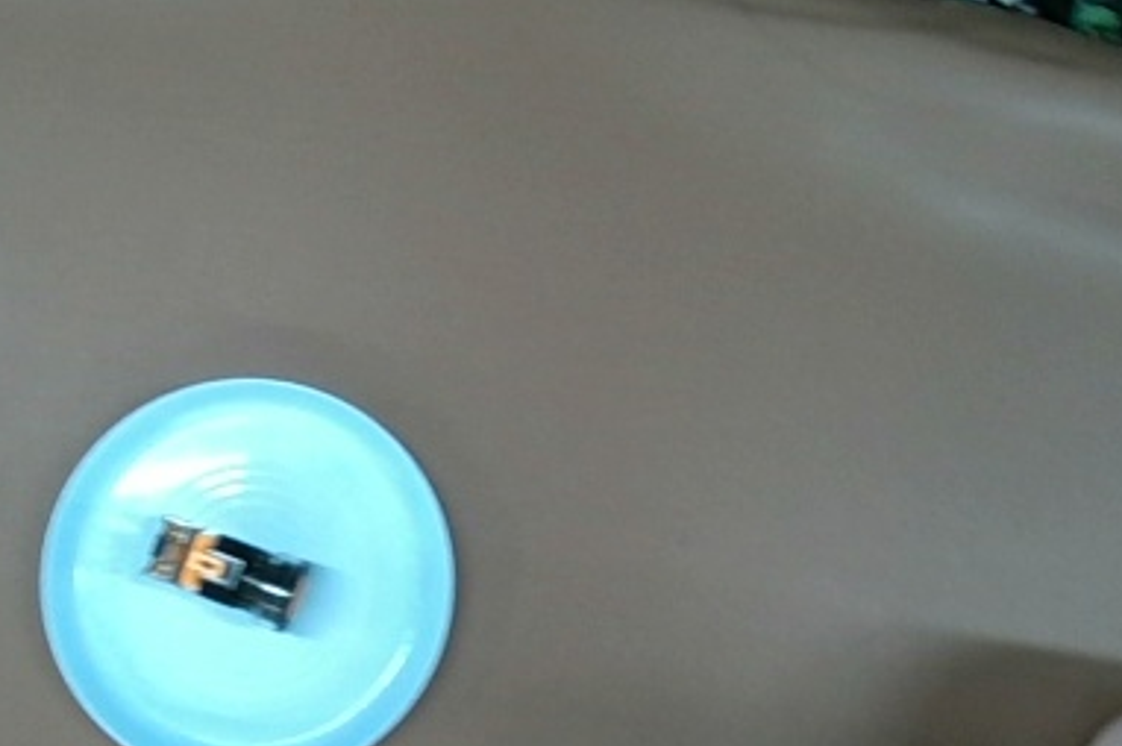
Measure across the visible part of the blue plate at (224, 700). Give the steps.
True size ≈ 18.9 cm
Edge pixels: (42, 582), (453, 582)
Apparent size = 453 − 42 = 411 px
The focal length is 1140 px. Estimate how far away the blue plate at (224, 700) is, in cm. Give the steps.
Depth = focal length × true size ÷ apparent size = 1140 × 18.9 ÷ 411 = 52.4 cm
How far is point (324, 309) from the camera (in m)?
0.55
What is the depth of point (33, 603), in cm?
53.5
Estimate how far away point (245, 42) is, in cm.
55.3
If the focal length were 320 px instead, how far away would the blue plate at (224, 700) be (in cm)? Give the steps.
Depth = focal length × true size ÷ apparent size = 320 × 18.9 ÷ 411 = 14.7 cm
